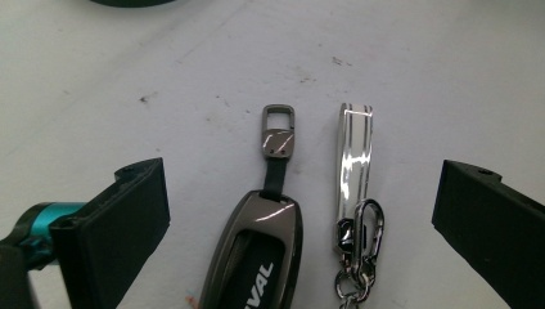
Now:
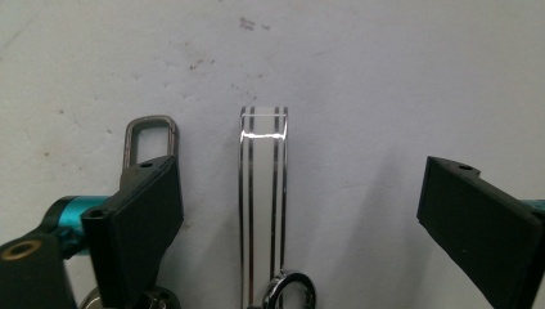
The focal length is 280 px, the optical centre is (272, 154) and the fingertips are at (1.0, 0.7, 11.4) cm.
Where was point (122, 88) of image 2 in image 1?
[256, 88]
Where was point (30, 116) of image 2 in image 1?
[198, 97]
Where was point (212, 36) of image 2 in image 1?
[314, 65]
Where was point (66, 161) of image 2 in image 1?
[220, 125]
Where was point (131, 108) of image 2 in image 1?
[262, 100]
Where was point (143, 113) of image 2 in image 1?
[273, 102]
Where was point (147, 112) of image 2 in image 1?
[275, 102]
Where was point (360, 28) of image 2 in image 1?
[411, 72]
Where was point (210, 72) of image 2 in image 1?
[313, 86]
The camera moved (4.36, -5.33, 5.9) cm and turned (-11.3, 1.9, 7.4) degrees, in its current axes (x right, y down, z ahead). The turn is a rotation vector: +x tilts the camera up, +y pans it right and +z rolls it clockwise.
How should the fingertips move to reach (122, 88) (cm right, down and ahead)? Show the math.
Match in image 1: (256, 88)
Lens distortion: small
Without the rotation = (256, 88) rotated by (11.3, -1.9, -7.4) degrees = (232, 29)
Disparity in x = 232 - 122 = 110 px
Pixels from centre = 232 - 272 = -40 px
Depth = (focal length * move right - pixels from centre * move ahead) / disparity = (280 * 4.36 - (-40) * 5.9) / 110 = (1220.8 - (-236)) / 110 = 1456.8 / 110 = 13.2 cm
Right of the camera = (x - centre x) * depth / focal length = (122 - 272) * 13.2 / 280 = -7.1 cm
Down from the camera = (y - centre y) * depth / focal length = (88 - 154) * 13.2 / 280 = -3.1 cm
Offset = (right, down, depth) - fingertips = (-7.1, -3.1, 13.2) - (1.0, 0.7, 11.4) = (-8.1, -3.8, 1.8) cm
Would closing now pinch that exact spot? no
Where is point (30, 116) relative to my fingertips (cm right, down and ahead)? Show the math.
Match in image 1: (198, 97)
Lens distortion: small
Without the rotation = (198, 97) rotated by (11.3, -1.9, -7.4) degrees = (172, 47)
Disparity in x = 172 - 30 = 142 px
Pixels from centre = 172 - 272 = -100 px
Depth = (focal length * move right - pixels from centre * move ahead) / disparity = (280 * 4.36 - (-100) * 5.9) / 142 = (1220.8 - (-590)) / 142 = 1810.8 / 142 = 12.8 cm
Right of the camera = (x - centre x) * depth / focal length = (30 - 272) * 12.8 / 280 = -11.1 cm
Down from the camera = (y - centre y) * depth / focal length = (116 - 154) * 12.8 / 280 = -1.7 cm
Offset = (right, down, depth) - fingertips = (-11.1, -1.7, 12.8) - (1.0, 0.7, 11.4) = (-12.1, -2.4, 1.4) cm
Would closing now pinch that exact spot? no
